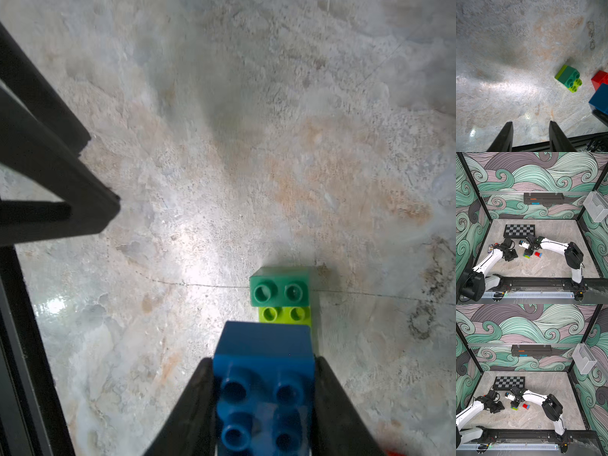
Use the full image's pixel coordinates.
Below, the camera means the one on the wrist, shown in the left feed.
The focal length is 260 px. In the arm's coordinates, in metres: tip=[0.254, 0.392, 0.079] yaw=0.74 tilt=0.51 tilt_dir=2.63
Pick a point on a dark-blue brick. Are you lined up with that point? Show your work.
Dark-blue brick: at (262, 379)
Where the gripper would land: (259, 371)
Offset right in the picture ~ 0.003 m
Offset up in the picture ~ 0.004 m
Picture right, in the arm's axes = (cos(yaw), sin(yaw)) = (cos(0.74), sin(0.74)) = (0.738, 0.674)
Picture up, in the arm's axes = (-sin(yaw), cos(yaw)) = (-0.674, 0.738)
Move = offset right * picture right + offset up * picture up = 0.003 * (0.738, 0.674) + 0.004 * (-0.674, 0.738) = (0.000, 0.005) m
Target = tip + move = (0.254, 0.392) + (0.000, 0.005) = (0.254, 0.397) m
Distance to move = sqrt(0.000**2 + 0.005**2) = 0.005 m
Lined up (within 0.02 m)? 0.005 < 0.02, so yes
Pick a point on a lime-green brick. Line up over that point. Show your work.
Lime-green brick: at (286, 314)
Where the gripper would land: (259, 371)
Offset right in the picture ~ 0.006 m
Offset up in the picture ~ 0.004 m
Picture right, in the arm's axes = (cos(yaw), sin(yaw)) = (cos(0.74), sin(0.74)) = (0.738, 0.674)
Picture up, in the arm's axes = (-sin(yaw), cos(yaw)) = (-0.674, 0.738)
Move = offset right * picture right + offset up * picture up = 0.006 * (0.738, 0.674) + 0.004 * (-0.674, 0.738) = (0.002, 0.007) m
Target = tip + move = (0.254, 0.392) + (0.002, 0.007) = (0.256, 0.399) m
Distance to move = sqrt(0.002**2 + 0.007**2) = 0.007 m
Lined up before moving (within 0.02 m)? 0.007 < 0.02, so yes
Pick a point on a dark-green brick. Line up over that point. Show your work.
Dark-green brick: at (279, 290)
Where the gripper would land: (259, 371)
Offset right in the picture ~ 0.003 m
Offset up in the picture ~ 0.018 m
Picture right, in the arm's axes = (cos(yaw), sin(yaw)) = (cos(0.74), sin(0.74)) = (0.738, 0.674)
Picture up, in the arm's axes = (-sin(yaw), cos(yaw)) = (-0.674, 0.738)
Move = offset right * picture right + offset up * picture up = 0.003 * (0.738, 0.674) + 0.018 * (-0.674, 0.738) = (-0.010, 0.015) m
Target = tip + move = (0.254, 0.392) + (-0.010, 0.015) = (0.244, 0.407) m
Distance to move = sqrt((-0.010)**2 + 0.015**2) = 0.018 m
Lined up before moving (within 0.02 m)? 0.018 < 0.02, so yes
